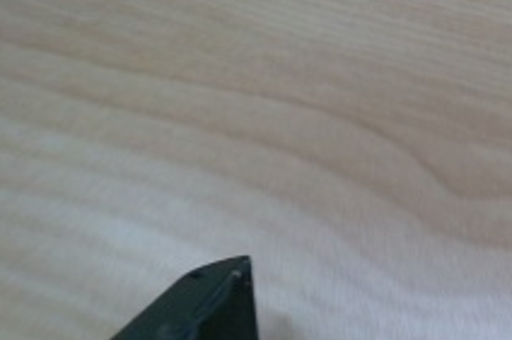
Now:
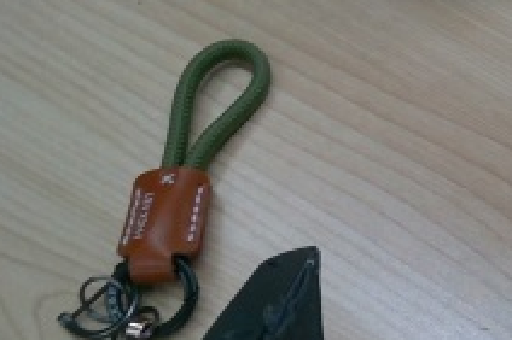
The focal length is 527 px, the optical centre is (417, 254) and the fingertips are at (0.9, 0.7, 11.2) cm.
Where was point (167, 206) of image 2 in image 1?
out of view
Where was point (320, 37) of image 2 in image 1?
[0, 14]
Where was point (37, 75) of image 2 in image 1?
out of view
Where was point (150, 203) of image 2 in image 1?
out of view
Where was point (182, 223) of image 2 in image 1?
out of view
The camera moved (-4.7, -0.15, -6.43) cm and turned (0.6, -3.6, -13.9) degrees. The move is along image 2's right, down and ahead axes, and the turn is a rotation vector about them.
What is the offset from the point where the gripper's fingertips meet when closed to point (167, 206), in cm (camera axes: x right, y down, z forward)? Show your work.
Match in image 1: out of view, so can't triangulate
Estimated depth ≈ 16.8 cm
Right of the camera = (x - centre x) · depth / focal length = (167 - 417) · 16.8 / 527 = -8.0 cm
Down from the camera = (y - centre y) · depth / focal length = (206 - 254) · 16.8 / 527 = -1.5 cm
From the fingertips = (right, down, depth) - fingertips = (-8.0, -1.5, 16.8) - (0.9, 0.7, 11.2) = (-8.9, -2.2, 5.6) cm
Would the fingertips close on that exact spot? no
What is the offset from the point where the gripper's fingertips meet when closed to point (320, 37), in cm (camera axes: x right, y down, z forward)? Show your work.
Match in image 1: (0, 14)
Lens distortion: small
With the camera's turn undone = (0, 14) rotated by (-0.6, 3.6, 13.9) degrees = (118, -54)
Parallax in x = 118 - 320 = -202 px
Pixels from centre = 118 - 417 = -299 px
Depth = (focal length · move right - pixels from centre · move ahead) / parallax = (527 · (-4.7) - (-299) · (-6.43)) / (-202) = (-2476.9 - 1922.57) / (-202) = -4399.47 / (-202) = 21.8 cm
Right of the camera = (x - centre x) · depth / focal length = (320 - 417) · 21.8 / 527 = -4.0 cm
Down from the camera = (y - centre y) · depth / focal length = (37 - 254) · 21.8 / 527 = -9.0 cm
From the fingertips = (right, down, depth) - fingertips = (-4.0, -9.0, 21.8) - (0.9, 0.7, 11.2) = (-4.9, -9.7, 10.6) cm
Would the fingertips close on that exact spot? no
